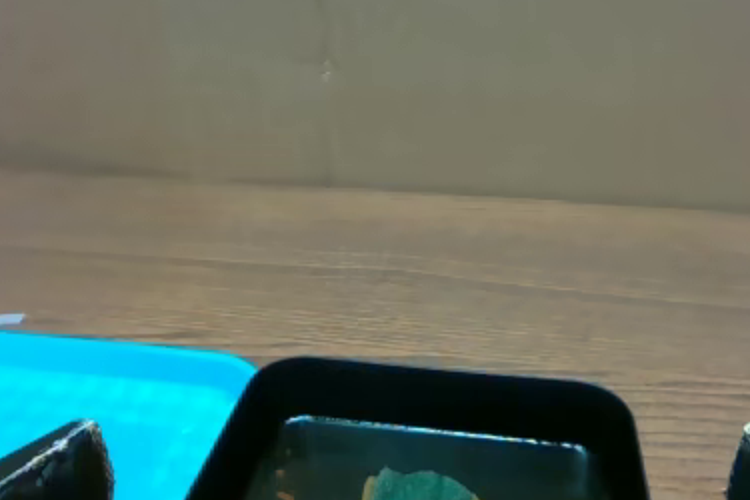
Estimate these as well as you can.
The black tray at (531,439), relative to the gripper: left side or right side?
Right
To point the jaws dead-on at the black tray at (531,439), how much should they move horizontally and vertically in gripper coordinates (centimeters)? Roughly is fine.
Right: 6 centimeters, down: 17 centimeters
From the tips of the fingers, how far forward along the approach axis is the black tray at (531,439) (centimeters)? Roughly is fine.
19 centimeters
